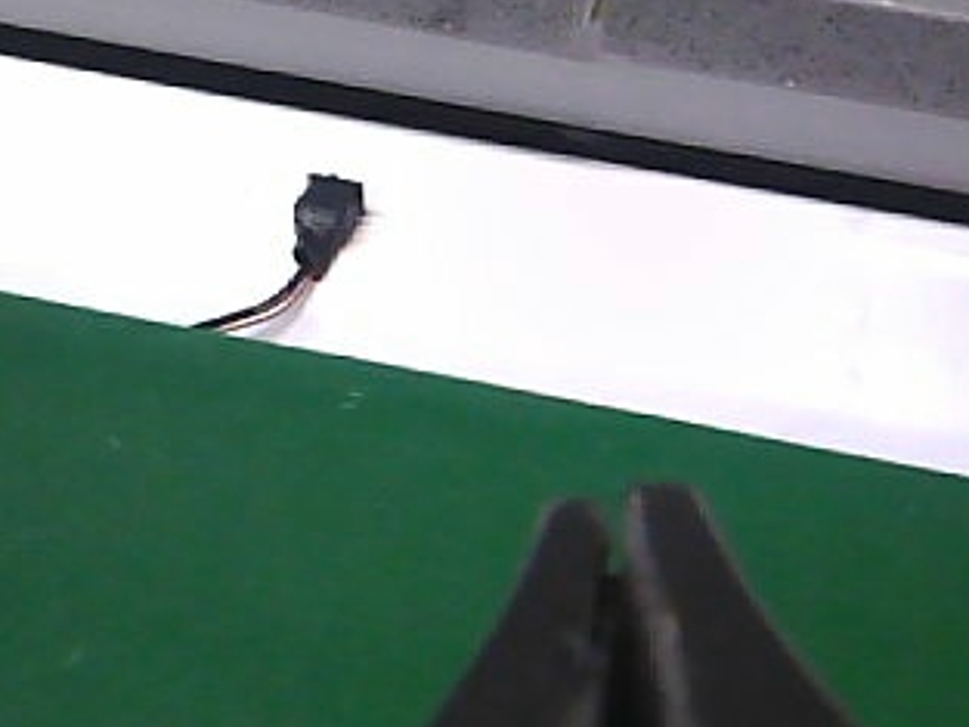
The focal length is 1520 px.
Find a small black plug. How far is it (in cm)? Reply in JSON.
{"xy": [329, 205], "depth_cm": 53.5}
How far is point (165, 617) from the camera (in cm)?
34.7
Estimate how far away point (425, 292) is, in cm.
52.2
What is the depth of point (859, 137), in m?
0.549
